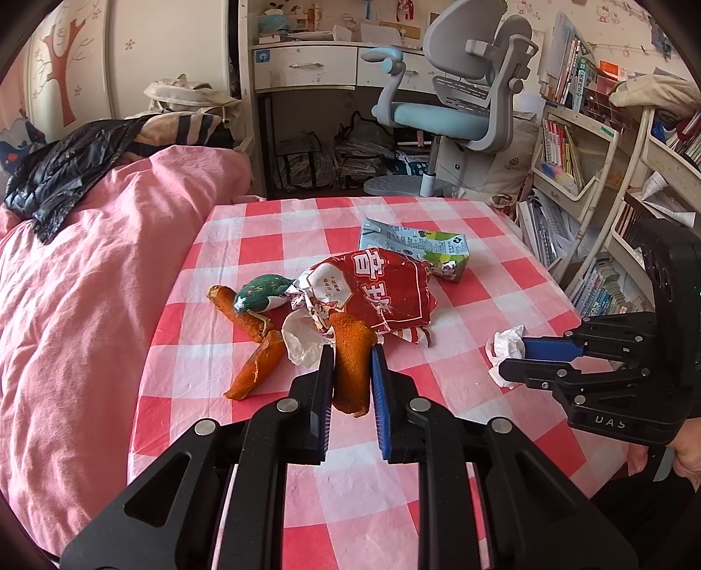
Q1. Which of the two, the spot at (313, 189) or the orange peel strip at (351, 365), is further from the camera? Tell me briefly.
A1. That would be the spot at (313, 189).

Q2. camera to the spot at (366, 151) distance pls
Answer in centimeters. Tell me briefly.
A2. About 137.8 centimetres.

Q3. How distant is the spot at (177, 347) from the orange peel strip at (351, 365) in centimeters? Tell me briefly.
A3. Around 20.1 centimetres, point to point.

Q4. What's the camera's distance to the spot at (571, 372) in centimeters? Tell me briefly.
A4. About 12.0 centimetres from the camera.

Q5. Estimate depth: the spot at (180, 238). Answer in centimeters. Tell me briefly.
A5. 32.8 centimetres from the camera.

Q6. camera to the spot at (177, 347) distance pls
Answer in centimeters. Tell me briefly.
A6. About 21.7 centimetres from the camera.

